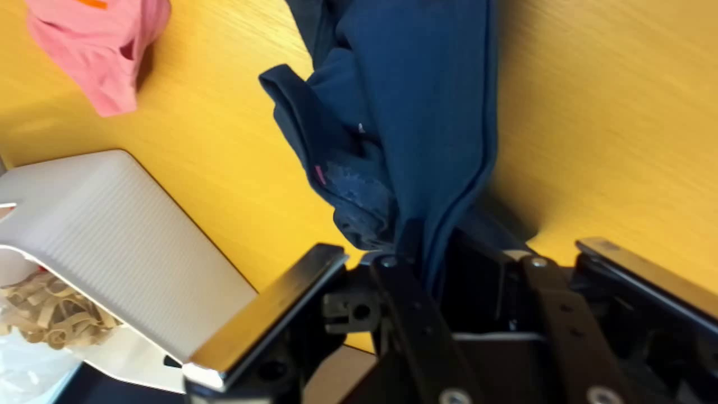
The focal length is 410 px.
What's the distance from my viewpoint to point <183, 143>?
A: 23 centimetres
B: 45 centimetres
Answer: B
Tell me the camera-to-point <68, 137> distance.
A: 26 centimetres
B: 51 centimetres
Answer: B
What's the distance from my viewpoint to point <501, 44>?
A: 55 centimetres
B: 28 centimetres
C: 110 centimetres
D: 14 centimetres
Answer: B
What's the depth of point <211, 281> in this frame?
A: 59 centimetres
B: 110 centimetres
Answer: A
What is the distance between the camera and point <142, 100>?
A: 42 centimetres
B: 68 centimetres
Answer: A
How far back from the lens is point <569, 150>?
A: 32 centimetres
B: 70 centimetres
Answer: A
